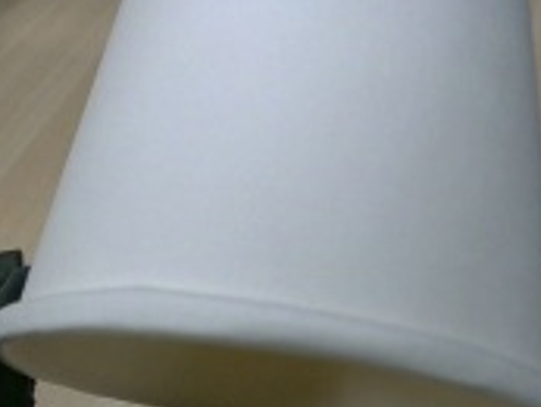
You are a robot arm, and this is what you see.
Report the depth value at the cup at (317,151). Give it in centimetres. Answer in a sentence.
The camera is 5.8 cm from the cup at (317,151).
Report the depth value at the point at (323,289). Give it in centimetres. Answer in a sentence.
The camera is 5.3 cm from the point at (323,289).
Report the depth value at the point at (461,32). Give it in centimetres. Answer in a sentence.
The camera is 6.9 cm from the point at (461,32).
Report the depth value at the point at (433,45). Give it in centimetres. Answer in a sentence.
The camera is 6.6 cm from the point at (433,45).
